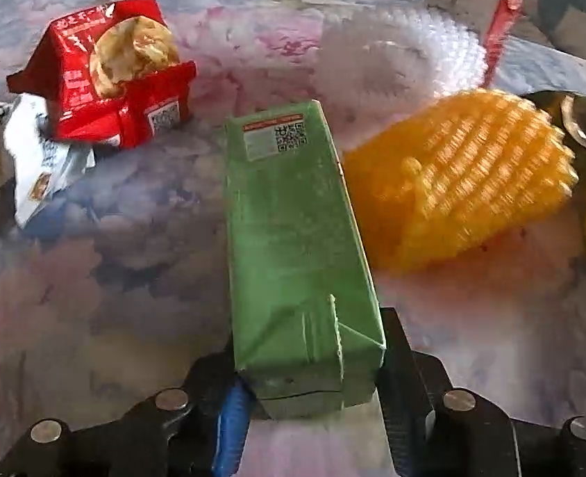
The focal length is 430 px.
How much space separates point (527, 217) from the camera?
144mm

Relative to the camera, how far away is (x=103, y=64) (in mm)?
169

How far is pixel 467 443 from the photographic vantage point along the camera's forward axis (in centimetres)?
6.6

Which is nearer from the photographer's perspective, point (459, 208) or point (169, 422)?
point (169, 422)

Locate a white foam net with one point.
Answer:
(397, 54)

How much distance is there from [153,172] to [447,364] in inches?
5.66

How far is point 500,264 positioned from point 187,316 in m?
0.129

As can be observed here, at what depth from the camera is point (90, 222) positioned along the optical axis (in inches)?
6.37

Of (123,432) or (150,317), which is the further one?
(150,317)

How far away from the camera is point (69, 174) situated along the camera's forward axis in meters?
0.165

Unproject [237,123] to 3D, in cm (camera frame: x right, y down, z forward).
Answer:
(-1.8, -3.7, 13.4)

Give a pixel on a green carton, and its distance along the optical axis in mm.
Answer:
(296, 235), 104 mm

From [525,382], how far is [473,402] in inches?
3.18

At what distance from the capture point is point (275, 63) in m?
0.246

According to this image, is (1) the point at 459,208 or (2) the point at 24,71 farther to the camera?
(2) the point at 24,71

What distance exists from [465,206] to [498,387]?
0.067 meters

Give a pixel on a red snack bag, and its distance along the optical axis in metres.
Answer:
(112, 71), 0.171 metres

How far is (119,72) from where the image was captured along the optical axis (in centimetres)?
17.2

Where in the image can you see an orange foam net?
[463,172]

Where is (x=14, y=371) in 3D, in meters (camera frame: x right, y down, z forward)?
(-0.096, 0.047, 0.120)

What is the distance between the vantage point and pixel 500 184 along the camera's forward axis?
0.132 metres

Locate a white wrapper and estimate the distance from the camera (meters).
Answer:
(1,162), 0.131 meters
